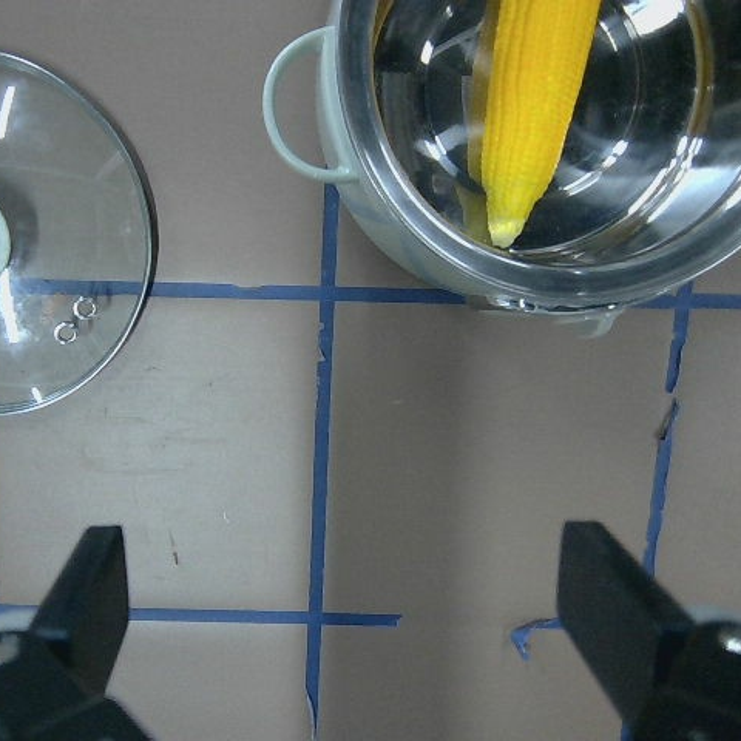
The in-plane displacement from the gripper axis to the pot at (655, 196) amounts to 192 mm to the right and 82 mm up.
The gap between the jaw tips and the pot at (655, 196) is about 351 mm.
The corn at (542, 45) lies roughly 310 mm from the fingertips.
